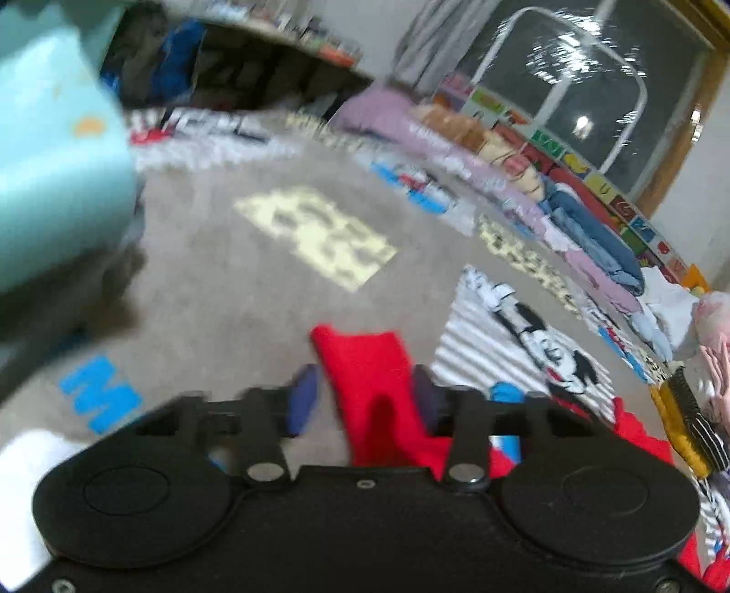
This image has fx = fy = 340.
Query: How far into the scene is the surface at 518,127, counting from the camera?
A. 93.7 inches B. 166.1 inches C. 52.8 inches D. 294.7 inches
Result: C
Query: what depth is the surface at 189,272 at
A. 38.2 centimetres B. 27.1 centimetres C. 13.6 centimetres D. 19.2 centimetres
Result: D
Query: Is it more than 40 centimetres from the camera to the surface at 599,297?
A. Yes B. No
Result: A
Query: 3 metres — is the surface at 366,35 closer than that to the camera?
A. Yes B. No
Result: A
